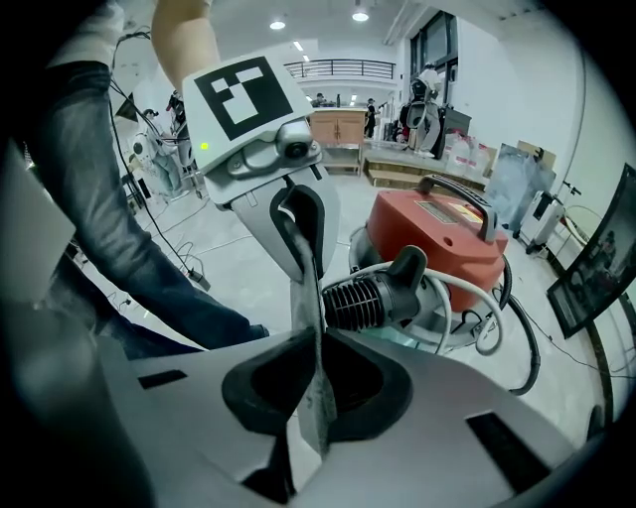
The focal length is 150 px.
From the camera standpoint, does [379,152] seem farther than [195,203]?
Yes

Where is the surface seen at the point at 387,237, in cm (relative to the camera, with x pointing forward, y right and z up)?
(18.9, 8.7, 2.4)

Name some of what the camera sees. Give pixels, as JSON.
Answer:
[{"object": "white hose", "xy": [501, 329]}]

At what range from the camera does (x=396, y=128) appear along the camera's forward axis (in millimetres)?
4137

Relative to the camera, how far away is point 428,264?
0.457 ft

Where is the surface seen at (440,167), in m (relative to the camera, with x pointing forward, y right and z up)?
(1.606, 1.699, 1.265)

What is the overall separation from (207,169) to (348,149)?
7.100 feet

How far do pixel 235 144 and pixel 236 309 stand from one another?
2.092ft

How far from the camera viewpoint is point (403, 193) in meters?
0.21

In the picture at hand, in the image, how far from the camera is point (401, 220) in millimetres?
163

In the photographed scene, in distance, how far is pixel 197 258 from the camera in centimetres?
77.7

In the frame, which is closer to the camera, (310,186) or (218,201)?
(218,201)

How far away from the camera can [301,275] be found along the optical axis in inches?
5.69

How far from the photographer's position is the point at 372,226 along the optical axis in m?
0.22

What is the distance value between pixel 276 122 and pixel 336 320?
0.570 ft

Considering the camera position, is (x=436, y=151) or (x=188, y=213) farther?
(x=436, y=151)

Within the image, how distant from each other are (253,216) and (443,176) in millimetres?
2366

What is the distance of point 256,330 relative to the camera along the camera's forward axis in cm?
40.2
